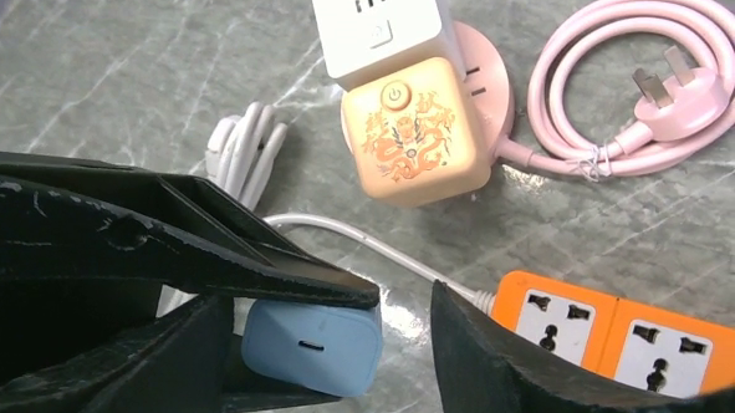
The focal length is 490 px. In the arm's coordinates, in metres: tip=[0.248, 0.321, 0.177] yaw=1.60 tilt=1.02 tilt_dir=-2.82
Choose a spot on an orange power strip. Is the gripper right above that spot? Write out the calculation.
Orange power strip: pixel (651, 348)
Where the gripper would land: (328, 295)
Error right in the picture ≈ 0.099 m
Error up in the picture ≈ -0.029 m
Picture right, in the arm's axes = (cos(yaw), sin(yaw)) = (cos(1.60), sin(1.60)) = (-0.029, 1.000)
Picture up, in the arm's axes = (-sin(yaw), cos(yaw)) = (-1.000, -0.029)
Move = error right × picture right + error up × picture up = 0.099 × (-0.029, 1.000) + (-0.029) × (-1.000, -0.029) = (0.026, 0.100) m
Target = tip + move = (0.248, 0.321) + (0.026, 0.100) = (0.274, 0.421) m
Length of the move = √(0.026² + 0.100²) = 0.103 m
Lined up (within 0.02 m)? 0.103 ≥ 0.02, so no
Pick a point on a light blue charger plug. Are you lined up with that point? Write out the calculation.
Light blue charger plug: pixel (321, 348)
Where the gripper would land: (328, 295)
Error right in the picture ≈ -0.003 m
Error up in the picture ≈ -0.017 m
Picture right, in the arm's axes = (cos(yaw), sin(yaw)) = (cos(1.60), sin(1.60)) = (-0.029, 1.000)
Picture up, in the arm's axes = (-sin(yaw), cos(yaw)) = (-1.000, -0.029)
Move = error right × picture right + error up × picture up = -0.003 × (-0.029, 1.000) + (-0.017) × (-1.000, -0.029) = (0.017, -0.003) m
Target = tip + move = (0.248, 0.321) + (0.017, -0.003) = (0.265, 0.318) m
Length of the move = √(0.017² + (-0.003)²) = 0.017 m
Lined up (within 0.02 m)? 0.017 < 0.02, so yes
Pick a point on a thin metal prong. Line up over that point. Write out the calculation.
Thin metal prong: pixel (683, 75)
Where the gripper would land: (328, 295)
Error right in the picture ≈ 0.118 m
Error up in the picture ≈ 0.102 m
Picture right, in the arm's axes = (cos(yaw), sin(yaw)) = (cos(1.60), sin(1.60)) = (-0.029, 1.000)
Picture up, in the arm's axes = (-sin(yaw), cos(yaw)) = (-1.000, -0.029)
Move = error right × picture right + error up × picture up = 0.118 × (-0.029, 1.000) + 0.102 × (-1.000, -0.029) = (-0.105, 0.115) m
Target = tip + move = (0.248, 0.321) + (-0.105, 0.115) = (0.143, 0.436) m
Length of the move = √((-0.105)² + 0.115²) = 0.156 m
Lined up to begin with (within 0.02 m)? 0.156 ≥ 0.02, so no
